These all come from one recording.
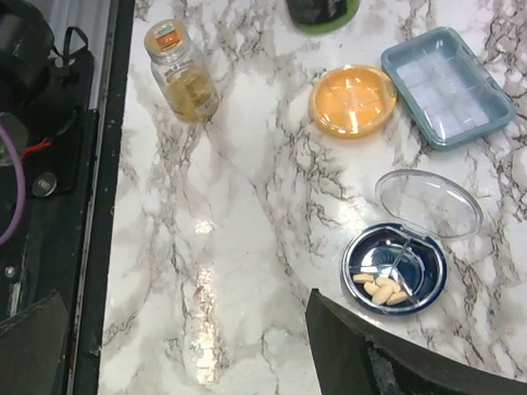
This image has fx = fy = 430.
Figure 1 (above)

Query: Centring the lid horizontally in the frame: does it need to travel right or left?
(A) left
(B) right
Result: A
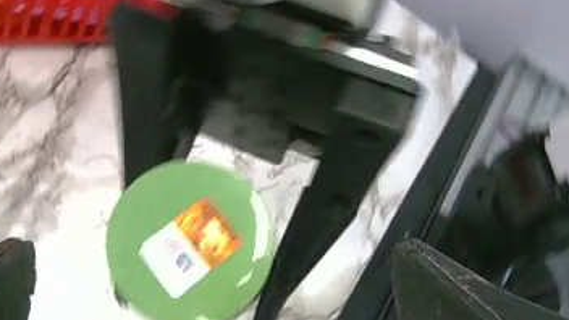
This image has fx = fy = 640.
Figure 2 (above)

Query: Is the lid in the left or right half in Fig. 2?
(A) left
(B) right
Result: A
